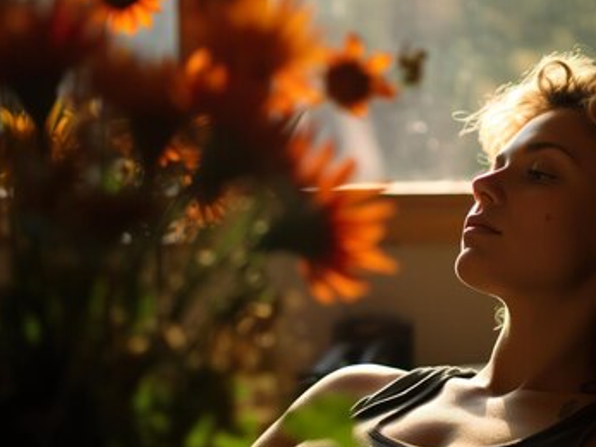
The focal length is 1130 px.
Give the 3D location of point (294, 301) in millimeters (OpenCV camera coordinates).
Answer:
(-2, 43, 627)

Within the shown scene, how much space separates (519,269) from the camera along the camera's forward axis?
1451 mm

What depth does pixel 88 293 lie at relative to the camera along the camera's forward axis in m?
0.59

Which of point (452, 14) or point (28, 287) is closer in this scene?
point (28, 287)

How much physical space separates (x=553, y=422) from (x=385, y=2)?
1468 millimetres

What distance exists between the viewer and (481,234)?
1450 mm

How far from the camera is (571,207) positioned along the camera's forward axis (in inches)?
58.2

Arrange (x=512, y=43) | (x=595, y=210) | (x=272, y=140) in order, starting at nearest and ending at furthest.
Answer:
(x=272, y=140) → (x=595, y=210) → (x=512, y=43)

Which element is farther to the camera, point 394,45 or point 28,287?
point 394,45

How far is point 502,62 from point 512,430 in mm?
1393

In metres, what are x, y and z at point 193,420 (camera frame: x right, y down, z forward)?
(-0.06, 0.11, 0.61)

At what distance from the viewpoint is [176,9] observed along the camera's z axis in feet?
8.67

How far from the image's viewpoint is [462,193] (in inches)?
98.3

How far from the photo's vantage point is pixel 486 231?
4.77 feet

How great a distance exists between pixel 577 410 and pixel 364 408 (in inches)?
11.4

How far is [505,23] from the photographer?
2.59 metres

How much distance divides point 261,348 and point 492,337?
192cm

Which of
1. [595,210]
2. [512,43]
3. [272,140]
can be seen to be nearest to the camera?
[272,140]

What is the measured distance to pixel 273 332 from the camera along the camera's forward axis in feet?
2.07

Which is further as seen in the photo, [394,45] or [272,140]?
[394,45]

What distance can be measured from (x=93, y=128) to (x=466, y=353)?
1.95m

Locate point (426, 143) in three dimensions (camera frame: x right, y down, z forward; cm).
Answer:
(30, -19, 265)

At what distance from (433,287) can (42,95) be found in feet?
6.30
